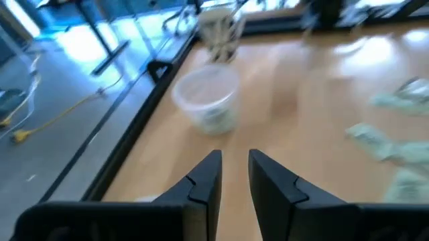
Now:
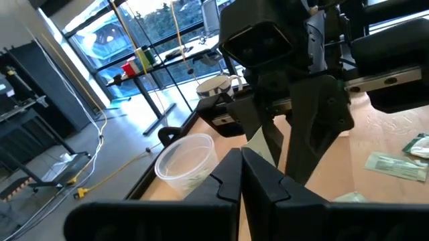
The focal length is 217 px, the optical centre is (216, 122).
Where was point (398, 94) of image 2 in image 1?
out of view
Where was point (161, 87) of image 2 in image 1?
[110, 18]
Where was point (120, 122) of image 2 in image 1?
[57, 58]
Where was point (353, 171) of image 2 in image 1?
[358, 107]
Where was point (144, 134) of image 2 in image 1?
[93, 73]
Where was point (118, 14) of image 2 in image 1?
out of view
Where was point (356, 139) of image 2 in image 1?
[357, 81]
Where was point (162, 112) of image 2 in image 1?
[113, 50]
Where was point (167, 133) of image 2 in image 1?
[157, 66]
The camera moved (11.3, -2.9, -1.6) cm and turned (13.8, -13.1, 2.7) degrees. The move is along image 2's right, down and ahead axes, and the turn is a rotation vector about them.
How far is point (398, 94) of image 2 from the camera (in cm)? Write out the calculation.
Same point in image 1: out of view, so can't triangulate
Estimated depth ≈ 15.4 cm
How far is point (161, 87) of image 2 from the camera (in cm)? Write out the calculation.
Same point in image 1: (110, 18)
Lens distortion: small
Corrected for the turn = (110, 18) rotated by (-13.8, 13.1, -2.7) degrees = (169, 85)
Parallax in x = 169 − 161 = 8 px, too small to triangulate
Estimated depth ≈ 369.5 cm
